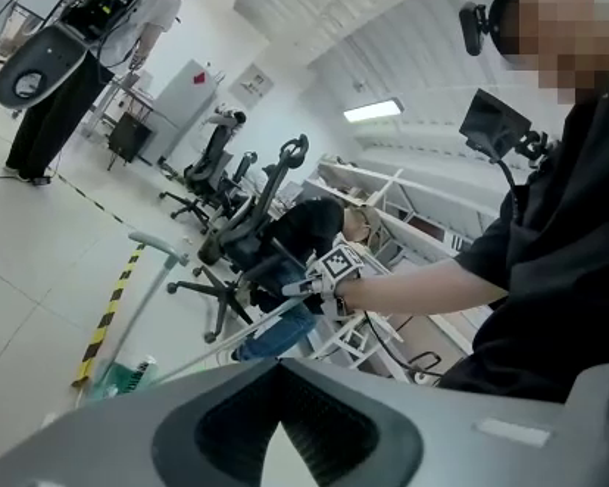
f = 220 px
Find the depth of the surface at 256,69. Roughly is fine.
The camera is 304 centimetres from the surface at 256,69.

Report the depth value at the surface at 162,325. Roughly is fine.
Maybe 96 centimetres.

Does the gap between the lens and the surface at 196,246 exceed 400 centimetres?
no

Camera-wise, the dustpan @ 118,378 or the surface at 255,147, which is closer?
Should be the dustpan @ 118,378.

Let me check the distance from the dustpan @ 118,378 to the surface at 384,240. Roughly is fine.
Approximately 282 centimetres.

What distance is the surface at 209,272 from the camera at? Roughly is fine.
The camera is 154 centimetres from the surface at 209,272.

